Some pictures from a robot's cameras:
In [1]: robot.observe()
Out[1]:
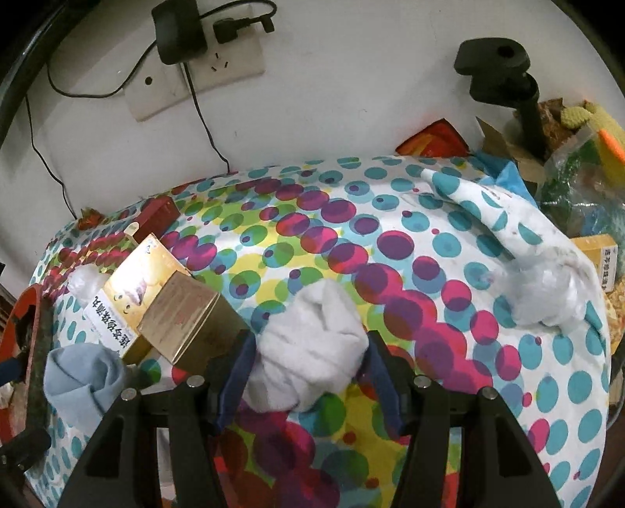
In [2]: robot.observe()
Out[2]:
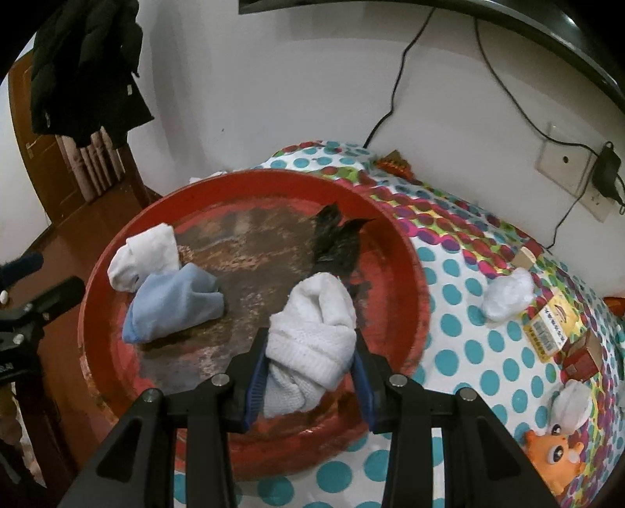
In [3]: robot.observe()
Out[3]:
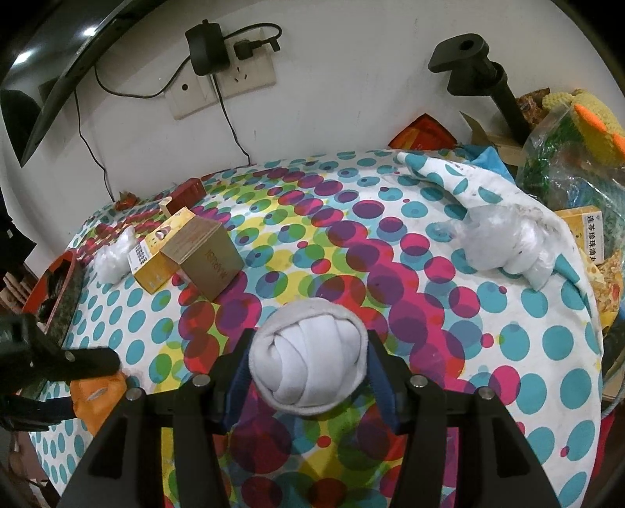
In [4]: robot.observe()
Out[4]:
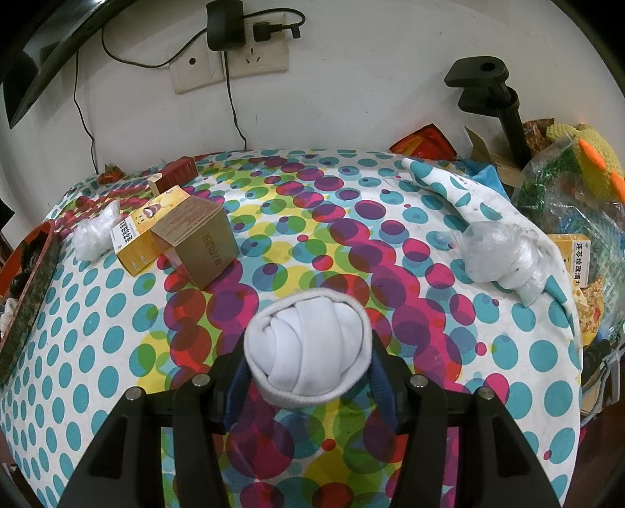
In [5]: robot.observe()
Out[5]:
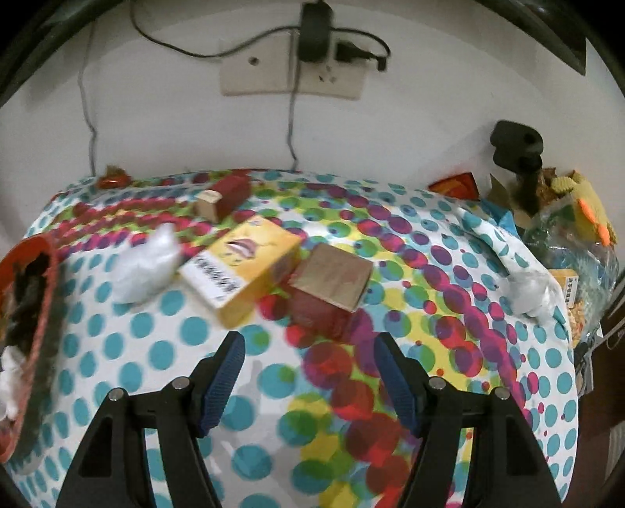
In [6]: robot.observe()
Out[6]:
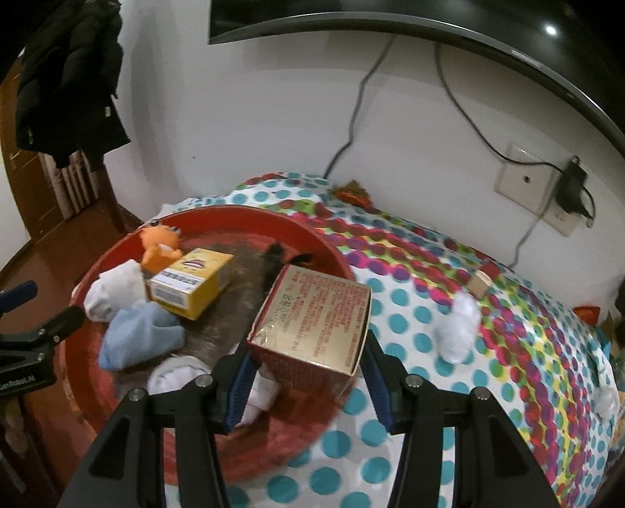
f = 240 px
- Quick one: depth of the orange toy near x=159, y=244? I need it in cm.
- 23.7 cm
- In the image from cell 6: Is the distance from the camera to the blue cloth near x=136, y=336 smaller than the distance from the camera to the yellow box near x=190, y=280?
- yes
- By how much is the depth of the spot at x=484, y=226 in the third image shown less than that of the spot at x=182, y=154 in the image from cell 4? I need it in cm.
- 20.6 cm
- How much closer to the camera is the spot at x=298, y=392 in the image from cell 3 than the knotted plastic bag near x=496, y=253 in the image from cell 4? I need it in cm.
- 3.4 cm
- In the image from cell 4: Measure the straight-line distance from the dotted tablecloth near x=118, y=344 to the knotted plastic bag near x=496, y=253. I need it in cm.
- 27.3 cm
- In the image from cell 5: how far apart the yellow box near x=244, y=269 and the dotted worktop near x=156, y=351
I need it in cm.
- 9.4 cm
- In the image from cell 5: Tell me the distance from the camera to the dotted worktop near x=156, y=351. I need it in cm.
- 14.5 cm
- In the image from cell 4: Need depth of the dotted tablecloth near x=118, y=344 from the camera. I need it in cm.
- 13.0 cm
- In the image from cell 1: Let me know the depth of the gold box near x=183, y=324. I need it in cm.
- 10.3 cm
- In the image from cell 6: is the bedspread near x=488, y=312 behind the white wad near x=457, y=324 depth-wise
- yes
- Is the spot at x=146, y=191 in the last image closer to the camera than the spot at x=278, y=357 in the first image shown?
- no
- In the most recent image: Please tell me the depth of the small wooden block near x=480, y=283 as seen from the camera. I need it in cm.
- 25.8 cm
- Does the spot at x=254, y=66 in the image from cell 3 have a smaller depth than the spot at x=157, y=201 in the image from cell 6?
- yes
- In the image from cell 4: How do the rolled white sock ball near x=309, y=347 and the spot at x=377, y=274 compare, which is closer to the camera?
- the rolled white sock ball near x=309, y=347
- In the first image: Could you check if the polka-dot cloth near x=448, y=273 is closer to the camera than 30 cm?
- yes
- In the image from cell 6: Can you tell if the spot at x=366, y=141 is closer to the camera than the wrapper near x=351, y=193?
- yes
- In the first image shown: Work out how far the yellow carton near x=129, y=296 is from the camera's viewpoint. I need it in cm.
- 13.1 cm
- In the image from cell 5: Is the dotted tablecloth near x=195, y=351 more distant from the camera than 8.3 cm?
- yes
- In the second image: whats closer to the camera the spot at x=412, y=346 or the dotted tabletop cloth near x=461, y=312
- the spot at x=412, y=346
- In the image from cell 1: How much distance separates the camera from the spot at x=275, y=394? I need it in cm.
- 10.3 cm
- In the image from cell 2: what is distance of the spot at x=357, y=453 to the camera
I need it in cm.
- 12.5 cm
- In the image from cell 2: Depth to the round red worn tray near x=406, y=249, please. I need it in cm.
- 20.1 cm
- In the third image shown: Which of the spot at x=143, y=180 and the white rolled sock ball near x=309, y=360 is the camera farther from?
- the spot at x=143, y=180
